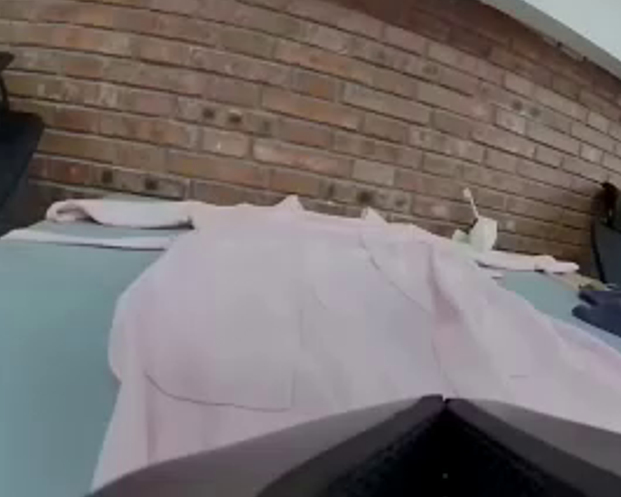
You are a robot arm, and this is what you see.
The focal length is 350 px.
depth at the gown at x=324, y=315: 38.8 cm
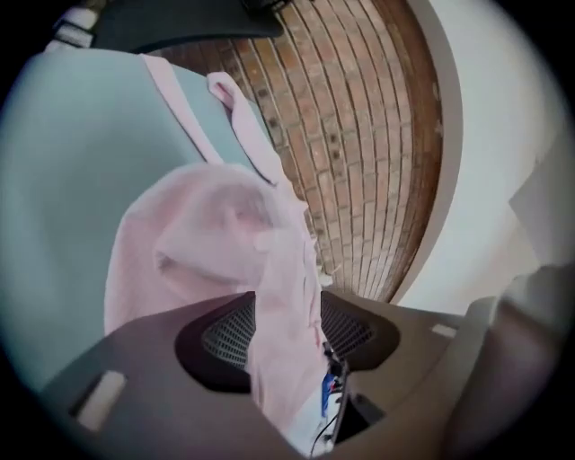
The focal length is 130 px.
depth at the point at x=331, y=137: 39.6 cm
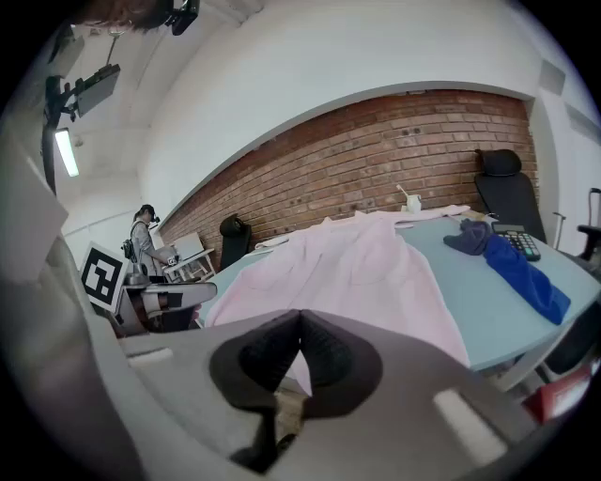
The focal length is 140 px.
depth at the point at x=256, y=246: 84.2 cm
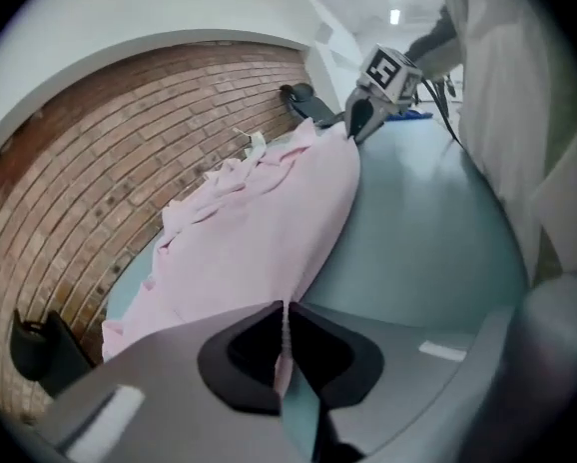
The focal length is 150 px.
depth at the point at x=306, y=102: 86.8 cm
